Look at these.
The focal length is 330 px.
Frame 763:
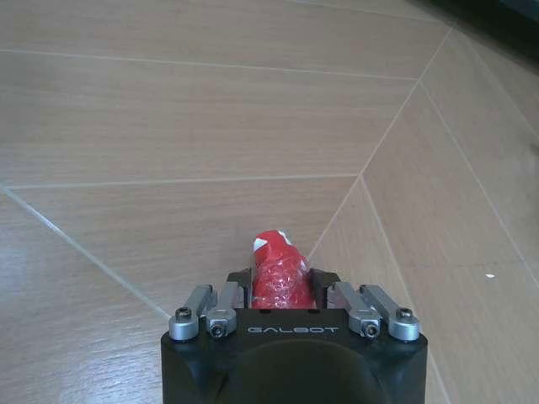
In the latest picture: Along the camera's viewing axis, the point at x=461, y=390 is twenty-four centimetres out.
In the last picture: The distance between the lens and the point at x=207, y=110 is thirty-one centimetres.
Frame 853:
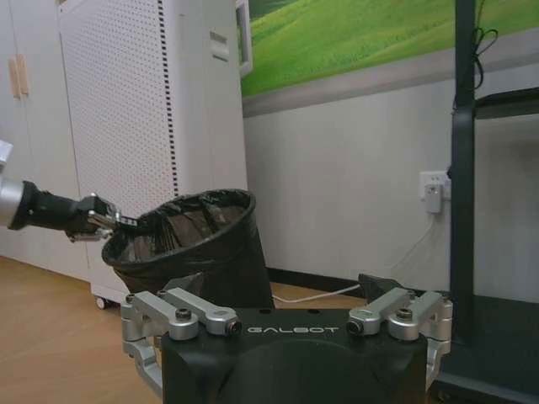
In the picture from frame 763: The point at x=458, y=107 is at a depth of forty-one centimetres.
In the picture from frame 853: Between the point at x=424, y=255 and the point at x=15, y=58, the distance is one hundred seventy-five centimetres.
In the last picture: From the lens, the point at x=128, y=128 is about ninety-four centimetres away.
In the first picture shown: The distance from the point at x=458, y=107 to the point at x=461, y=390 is thirty-three centimetres.
